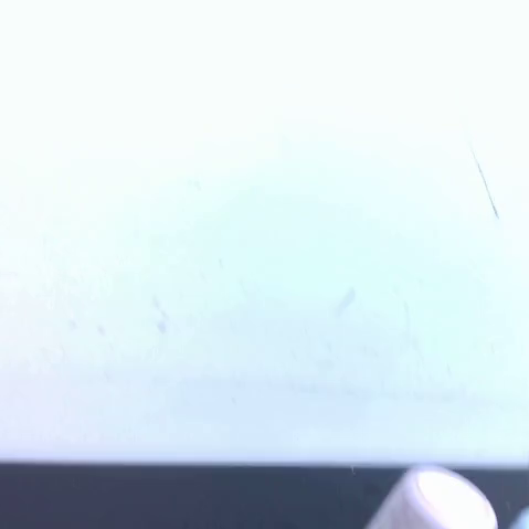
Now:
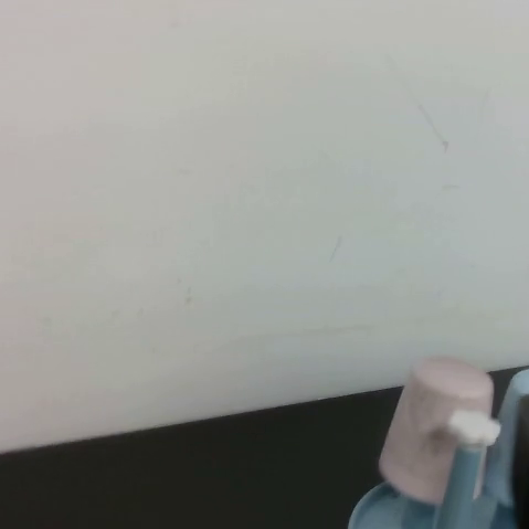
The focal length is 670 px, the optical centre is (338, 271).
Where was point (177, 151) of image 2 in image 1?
[180, 161]
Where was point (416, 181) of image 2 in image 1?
[441, 251]
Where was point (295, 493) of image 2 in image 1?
out of view
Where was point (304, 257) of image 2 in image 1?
[297, 308]
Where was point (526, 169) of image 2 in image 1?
out of view
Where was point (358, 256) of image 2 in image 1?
[357, 319]
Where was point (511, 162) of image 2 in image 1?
out of view
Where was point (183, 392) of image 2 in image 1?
[124, 431]
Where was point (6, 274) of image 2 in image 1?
out of view
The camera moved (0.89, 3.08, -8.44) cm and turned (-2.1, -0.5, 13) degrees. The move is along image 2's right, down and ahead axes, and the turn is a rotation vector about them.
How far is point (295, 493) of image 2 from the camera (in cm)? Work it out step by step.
In image 1: out of view, so can't triangulate
Depth by eye ≈ 58.5 cm
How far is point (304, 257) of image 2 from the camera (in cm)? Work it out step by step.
In image 1: (297, 308)
Lens distortion: small
Without the rotation = (297, 308) rotated by (2.1, 0.5, -13) degrees = (309, 291)
Disparity in y = 291 - 257 = 34 px
Pixels from centre = 291 - 271 = 20 px
Depth = (focal length * move down - pixels from centre * move ahead) / disparity = (670 * 3.08 - 20 * (-8.44)) / 34 = (2063.6 - (-168.8)) / 34 = 2232.4 / 34 = 65.7 cm
